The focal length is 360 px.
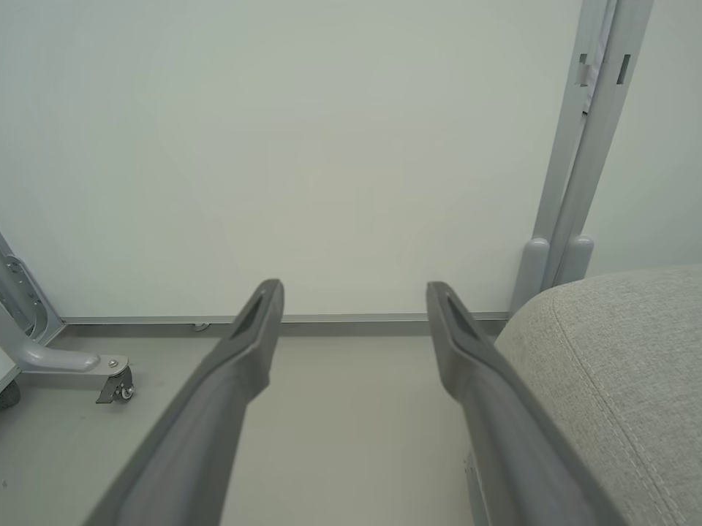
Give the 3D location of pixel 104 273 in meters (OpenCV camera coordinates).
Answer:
(-0.493, 0.021, 0.693)

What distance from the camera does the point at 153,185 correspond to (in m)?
0.582

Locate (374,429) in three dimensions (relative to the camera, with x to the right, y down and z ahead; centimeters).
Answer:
(4.0, 27.7, 59.4)

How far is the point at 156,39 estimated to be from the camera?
0.456 meters

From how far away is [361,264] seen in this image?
0.660 metres

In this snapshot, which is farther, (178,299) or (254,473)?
(178,299)

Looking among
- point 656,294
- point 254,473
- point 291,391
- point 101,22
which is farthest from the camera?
point 291,391

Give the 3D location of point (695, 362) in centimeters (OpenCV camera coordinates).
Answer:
(23.8, 6.9, 24.3)

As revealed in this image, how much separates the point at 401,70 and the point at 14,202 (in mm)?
707

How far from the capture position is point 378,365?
2.322 feet

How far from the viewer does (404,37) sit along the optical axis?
45.1 centimetres

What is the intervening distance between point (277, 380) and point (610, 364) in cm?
56.6

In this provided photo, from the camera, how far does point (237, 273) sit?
2.238ft

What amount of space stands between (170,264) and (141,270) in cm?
6.8

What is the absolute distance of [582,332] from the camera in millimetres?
302

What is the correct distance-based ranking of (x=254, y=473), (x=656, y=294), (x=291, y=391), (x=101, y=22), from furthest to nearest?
(x=291, y=391) > (x=254, y=473) > (x=101, y=22) > (x=656, y=294)

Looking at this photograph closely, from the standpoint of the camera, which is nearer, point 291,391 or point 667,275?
point 667,275

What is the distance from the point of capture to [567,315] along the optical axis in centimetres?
32.5

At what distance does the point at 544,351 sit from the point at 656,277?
0.133 m

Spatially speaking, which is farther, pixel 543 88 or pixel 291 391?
pixel 291 391

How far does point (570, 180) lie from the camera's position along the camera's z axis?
566 millimetres

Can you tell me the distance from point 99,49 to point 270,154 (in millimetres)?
267

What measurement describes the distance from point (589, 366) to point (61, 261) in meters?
0.865
